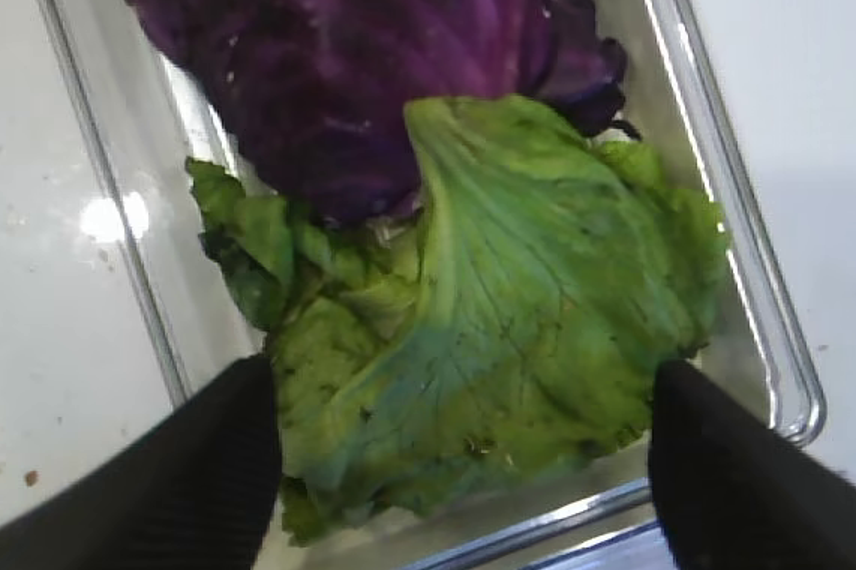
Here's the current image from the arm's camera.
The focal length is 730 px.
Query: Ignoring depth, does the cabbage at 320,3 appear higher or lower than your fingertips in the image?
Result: higher
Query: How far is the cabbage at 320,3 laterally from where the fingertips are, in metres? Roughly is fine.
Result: 0.03 metres left
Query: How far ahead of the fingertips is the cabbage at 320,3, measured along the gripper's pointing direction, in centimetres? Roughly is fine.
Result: 7 centimetres
